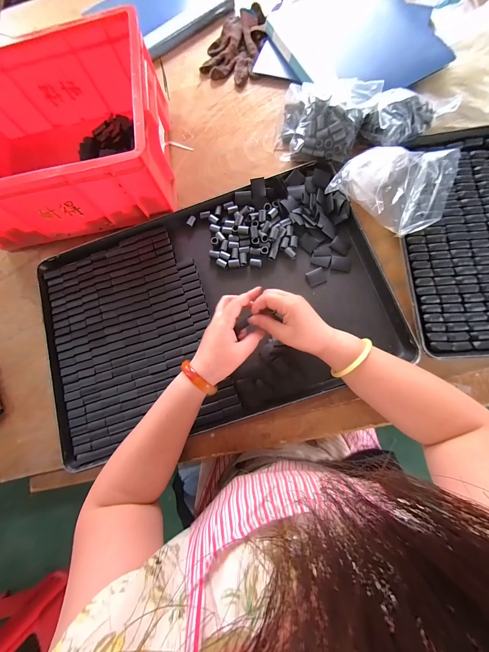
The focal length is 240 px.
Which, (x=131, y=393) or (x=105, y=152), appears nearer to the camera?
(x=131, y=393)

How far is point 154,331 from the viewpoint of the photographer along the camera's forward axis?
1.405 ft

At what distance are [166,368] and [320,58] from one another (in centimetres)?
69.6

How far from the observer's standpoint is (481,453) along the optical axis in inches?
10.45

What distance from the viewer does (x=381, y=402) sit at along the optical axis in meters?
0.337

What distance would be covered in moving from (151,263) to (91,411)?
0.279 m

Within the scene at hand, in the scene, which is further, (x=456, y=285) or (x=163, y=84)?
(x=163, y=84)

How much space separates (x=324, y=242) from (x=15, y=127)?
0.748 metres

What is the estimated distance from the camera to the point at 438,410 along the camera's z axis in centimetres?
30.1

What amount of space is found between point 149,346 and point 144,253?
6.99 inches

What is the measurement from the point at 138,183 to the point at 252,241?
0.210 metres

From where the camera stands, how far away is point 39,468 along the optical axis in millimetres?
435

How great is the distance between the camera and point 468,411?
0.983 ft

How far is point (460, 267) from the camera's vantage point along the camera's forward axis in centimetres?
39.5

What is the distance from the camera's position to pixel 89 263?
1.544 feet

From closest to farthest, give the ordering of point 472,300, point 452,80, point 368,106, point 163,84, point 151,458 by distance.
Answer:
point 151,458
point 472,300
point 368,106
point 452,80
point 163,84

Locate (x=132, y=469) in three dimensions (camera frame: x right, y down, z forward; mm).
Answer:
(-143, 183, 311)

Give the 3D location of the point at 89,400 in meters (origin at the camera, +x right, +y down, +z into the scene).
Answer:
(-0.265, 0.128, 0.417)

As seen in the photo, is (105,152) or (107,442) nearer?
(107,442)

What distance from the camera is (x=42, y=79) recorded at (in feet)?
1.556

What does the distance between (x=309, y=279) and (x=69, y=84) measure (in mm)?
617

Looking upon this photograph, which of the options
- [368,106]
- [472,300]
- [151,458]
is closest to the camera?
[151,458]

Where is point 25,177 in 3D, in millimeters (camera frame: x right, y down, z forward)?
(-331, -225, 368)
